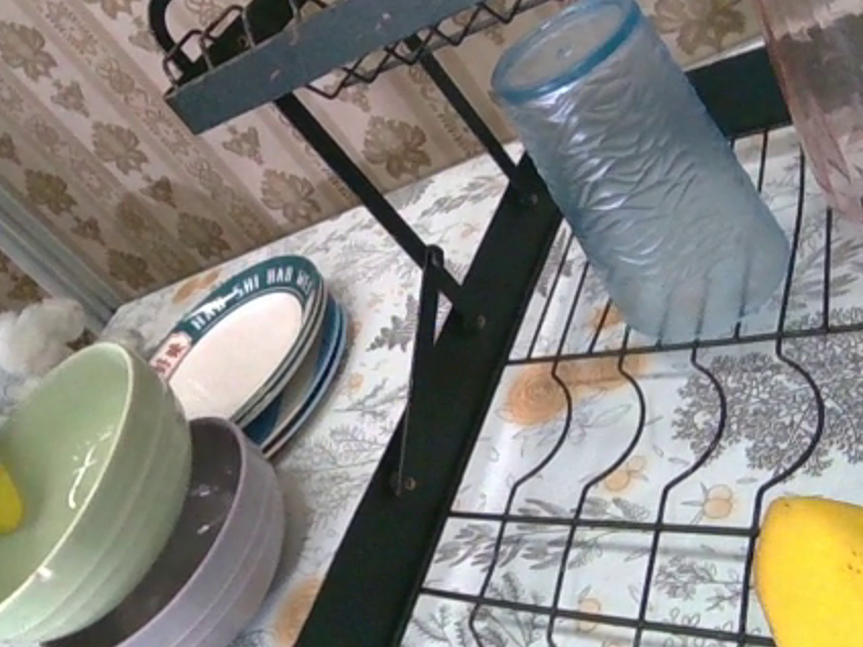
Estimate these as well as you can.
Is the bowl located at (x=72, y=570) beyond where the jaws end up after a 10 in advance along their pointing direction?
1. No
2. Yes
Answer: 1
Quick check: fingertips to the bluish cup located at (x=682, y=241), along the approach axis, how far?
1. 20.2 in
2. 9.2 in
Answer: 2
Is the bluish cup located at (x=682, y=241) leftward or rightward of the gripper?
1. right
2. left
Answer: 1
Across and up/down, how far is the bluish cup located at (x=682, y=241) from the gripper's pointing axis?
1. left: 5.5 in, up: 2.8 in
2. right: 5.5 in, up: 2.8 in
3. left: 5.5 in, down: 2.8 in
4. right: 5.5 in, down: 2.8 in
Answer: 4
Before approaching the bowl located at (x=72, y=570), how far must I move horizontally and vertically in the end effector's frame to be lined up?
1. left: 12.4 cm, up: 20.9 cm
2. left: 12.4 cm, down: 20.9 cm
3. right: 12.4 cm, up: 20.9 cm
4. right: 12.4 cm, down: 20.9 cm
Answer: 2
